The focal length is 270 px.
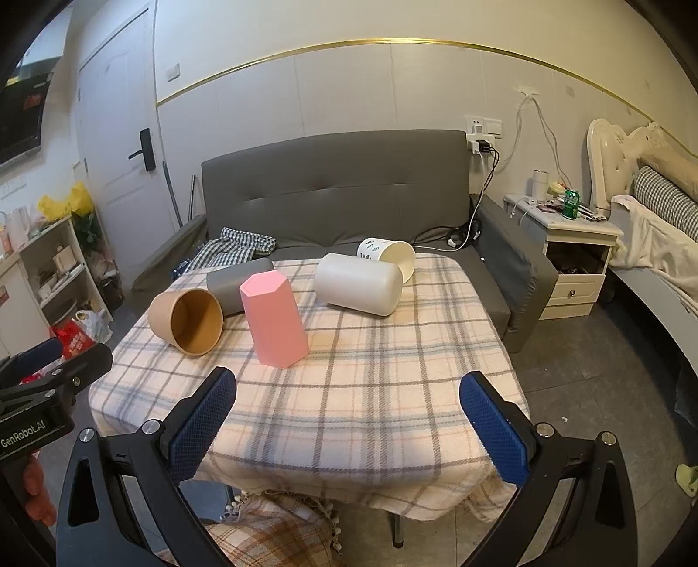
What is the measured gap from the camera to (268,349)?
0.929 ft

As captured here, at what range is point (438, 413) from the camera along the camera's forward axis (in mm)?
225

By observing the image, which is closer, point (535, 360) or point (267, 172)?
point (535, 360)

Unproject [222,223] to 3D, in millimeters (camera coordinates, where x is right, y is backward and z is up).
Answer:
(-580, -1105, 319)

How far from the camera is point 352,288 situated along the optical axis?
0.339m

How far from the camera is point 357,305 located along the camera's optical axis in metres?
0.347

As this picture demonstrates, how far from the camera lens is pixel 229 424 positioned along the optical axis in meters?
0.229

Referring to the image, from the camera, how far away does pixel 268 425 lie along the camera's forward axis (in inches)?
8.99

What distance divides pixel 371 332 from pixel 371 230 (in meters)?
0.772

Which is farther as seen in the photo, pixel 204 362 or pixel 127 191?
pixel 127 191

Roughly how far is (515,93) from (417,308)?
116.8 cm

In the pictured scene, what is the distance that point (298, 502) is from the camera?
266mm

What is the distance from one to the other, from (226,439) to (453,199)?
104.4 cm

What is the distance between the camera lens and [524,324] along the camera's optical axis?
2.126 ft

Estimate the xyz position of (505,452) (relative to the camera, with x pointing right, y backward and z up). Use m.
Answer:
(0.050, -0.064, -0.051)

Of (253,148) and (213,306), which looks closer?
(213,306)

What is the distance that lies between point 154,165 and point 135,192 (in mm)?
268
